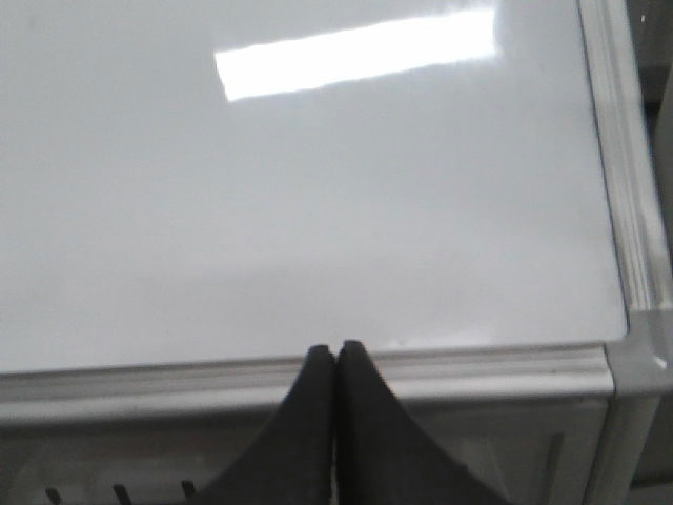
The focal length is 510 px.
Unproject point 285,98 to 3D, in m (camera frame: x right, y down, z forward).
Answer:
(-0.024, -0.063, 0.227)

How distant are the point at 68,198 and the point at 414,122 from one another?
152mm

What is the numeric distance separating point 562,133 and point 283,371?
15.4 cm

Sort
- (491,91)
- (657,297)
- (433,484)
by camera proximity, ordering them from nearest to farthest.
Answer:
(433,484) < (657,297) < (491,91)

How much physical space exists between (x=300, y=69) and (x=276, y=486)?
196 mm

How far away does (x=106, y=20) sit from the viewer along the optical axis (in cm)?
23.5

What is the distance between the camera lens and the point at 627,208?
21.1 centimetres

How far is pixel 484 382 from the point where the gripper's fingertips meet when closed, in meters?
0.10

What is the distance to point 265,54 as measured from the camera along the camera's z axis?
0.756 ft

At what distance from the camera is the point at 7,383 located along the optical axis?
20.9cm

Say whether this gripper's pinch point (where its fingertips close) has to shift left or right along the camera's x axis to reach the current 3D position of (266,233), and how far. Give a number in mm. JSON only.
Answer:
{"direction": "left", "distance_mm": 32}

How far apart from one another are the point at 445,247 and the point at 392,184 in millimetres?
35

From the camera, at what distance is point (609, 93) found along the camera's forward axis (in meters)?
0.22

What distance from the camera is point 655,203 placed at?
20.9cm

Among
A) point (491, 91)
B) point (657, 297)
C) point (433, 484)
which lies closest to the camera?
point (433, 484)

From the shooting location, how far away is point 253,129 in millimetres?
225

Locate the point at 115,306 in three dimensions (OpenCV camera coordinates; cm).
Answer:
(-9.3, 2.7, 21.3)

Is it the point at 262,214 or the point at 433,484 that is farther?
the point at 262,214

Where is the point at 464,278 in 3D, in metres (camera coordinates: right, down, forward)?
(0.051, 0.015, 0.211)

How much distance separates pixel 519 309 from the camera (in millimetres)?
207

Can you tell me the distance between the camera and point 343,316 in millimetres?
210

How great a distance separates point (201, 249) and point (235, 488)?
161mm

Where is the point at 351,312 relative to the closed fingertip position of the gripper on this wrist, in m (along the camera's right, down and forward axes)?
(0.004, -0.003, 0.093)

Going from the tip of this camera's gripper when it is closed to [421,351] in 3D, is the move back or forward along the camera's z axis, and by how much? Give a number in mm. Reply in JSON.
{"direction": "forward", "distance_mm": 89}

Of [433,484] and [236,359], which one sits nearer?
[433,484]

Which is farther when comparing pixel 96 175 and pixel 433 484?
pixel 96 175

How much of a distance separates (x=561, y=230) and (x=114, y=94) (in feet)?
0.66
